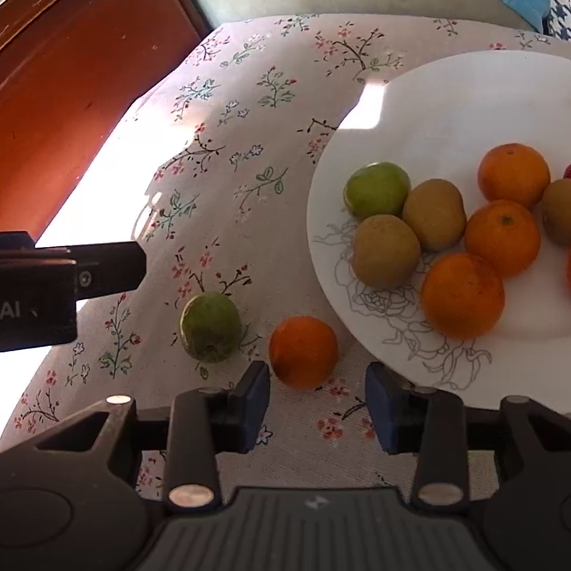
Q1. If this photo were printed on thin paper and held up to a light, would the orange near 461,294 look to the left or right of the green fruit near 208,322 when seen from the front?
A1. right

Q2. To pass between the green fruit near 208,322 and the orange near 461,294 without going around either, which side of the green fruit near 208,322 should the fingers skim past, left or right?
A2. right

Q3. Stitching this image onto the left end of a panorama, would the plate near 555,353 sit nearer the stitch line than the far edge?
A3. yes

